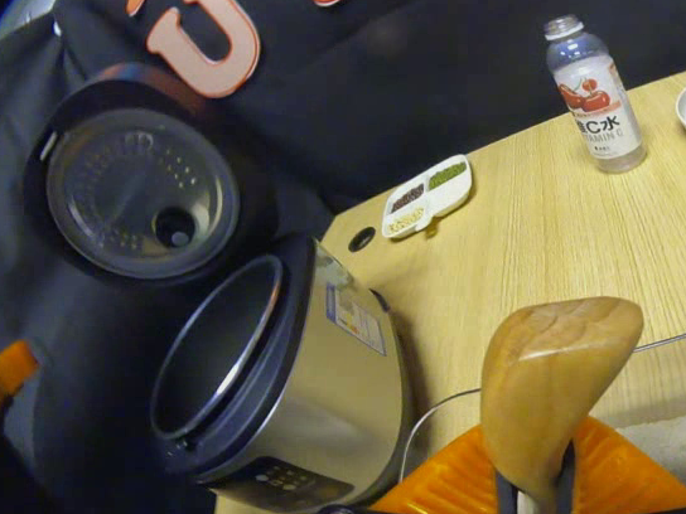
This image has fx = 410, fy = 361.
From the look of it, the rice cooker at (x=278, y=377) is 21.8 cm from the camera.
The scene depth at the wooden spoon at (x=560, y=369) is 7.5 cm.
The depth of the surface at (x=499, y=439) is 8.9 cm.
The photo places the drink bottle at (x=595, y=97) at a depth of 29.1 cm.
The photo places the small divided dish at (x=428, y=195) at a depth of 59.6 cm.
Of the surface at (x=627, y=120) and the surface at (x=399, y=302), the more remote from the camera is the surface at (x=399, y=302).
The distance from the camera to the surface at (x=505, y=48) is 52.0 cm.
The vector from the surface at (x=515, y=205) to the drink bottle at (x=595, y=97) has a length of 18.3 cm.
